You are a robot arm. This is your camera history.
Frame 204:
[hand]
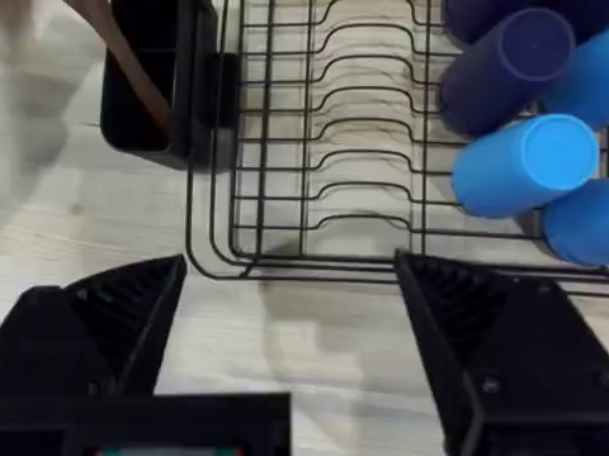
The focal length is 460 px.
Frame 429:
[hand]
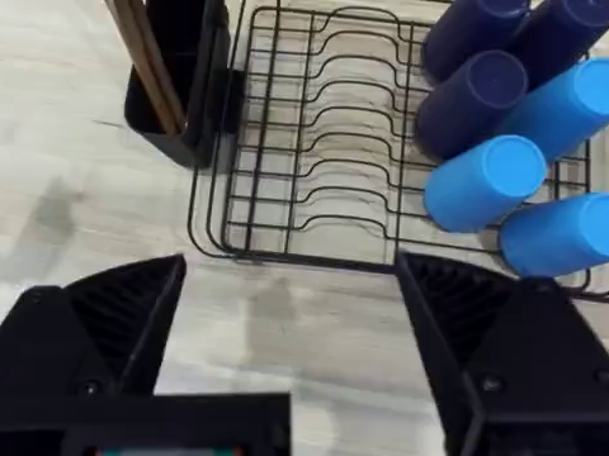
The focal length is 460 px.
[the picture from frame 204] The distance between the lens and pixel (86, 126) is 44.8 centimeters.
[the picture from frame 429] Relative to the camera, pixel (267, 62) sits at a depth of 51.1 centimeters.
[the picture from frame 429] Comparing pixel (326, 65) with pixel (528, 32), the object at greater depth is pixel (326, 65).
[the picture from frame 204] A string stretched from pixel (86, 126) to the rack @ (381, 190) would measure 29.5 centimeters.
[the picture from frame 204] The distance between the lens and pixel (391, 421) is 43.2 centimeters.
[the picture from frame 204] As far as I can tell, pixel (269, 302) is 43.8 centimeters from the camera.
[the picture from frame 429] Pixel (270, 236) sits 47.9 centimeters from the camera.
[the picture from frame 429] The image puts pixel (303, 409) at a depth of 45.6 centimeters.
